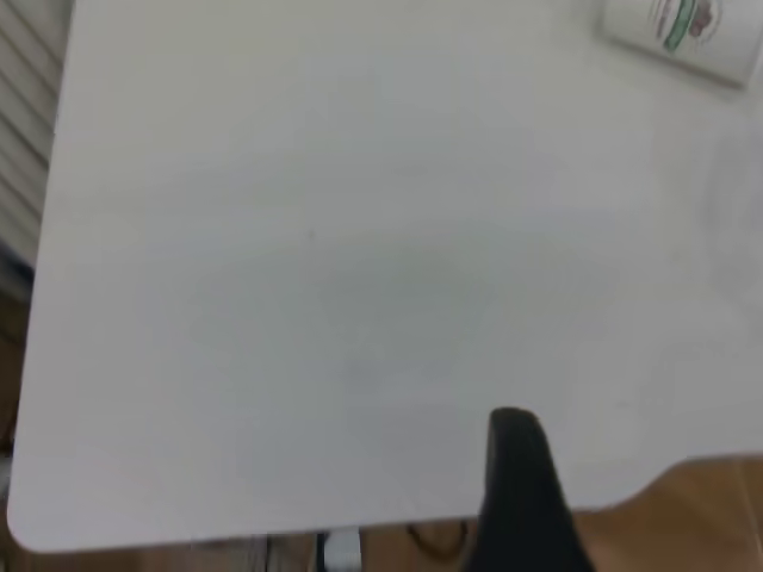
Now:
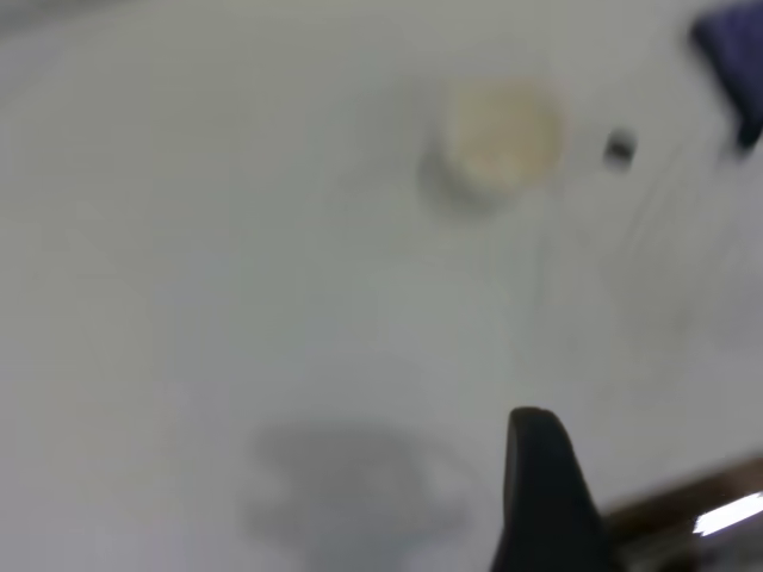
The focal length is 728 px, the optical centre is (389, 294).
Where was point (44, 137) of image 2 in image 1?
out of view
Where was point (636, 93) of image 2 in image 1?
out of view
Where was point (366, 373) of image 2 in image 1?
[492, 241]
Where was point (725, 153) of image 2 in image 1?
out of view
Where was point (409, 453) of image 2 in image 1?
[520, 331]
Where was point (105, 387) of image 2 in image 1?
[222, 195]
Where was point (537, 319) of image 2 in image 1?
[701, 228]
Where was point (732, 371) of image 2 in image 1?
out of view
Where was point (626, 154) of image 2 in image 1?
out of view
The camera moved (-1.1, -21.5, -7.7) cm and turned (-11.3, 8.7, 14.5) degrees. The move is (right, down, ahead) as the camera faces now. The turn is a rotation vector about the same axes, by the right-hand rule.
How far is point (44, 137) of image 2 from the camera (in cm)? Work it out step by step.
Same point in image 1: out of view, so can't triangulate
Depth by eye ~ 63.9 cm
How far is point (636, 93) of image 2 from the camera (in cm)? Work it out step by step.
Same point in image 1: out of view, so can't triangulate
Depth by eye ~ 63.4 cm
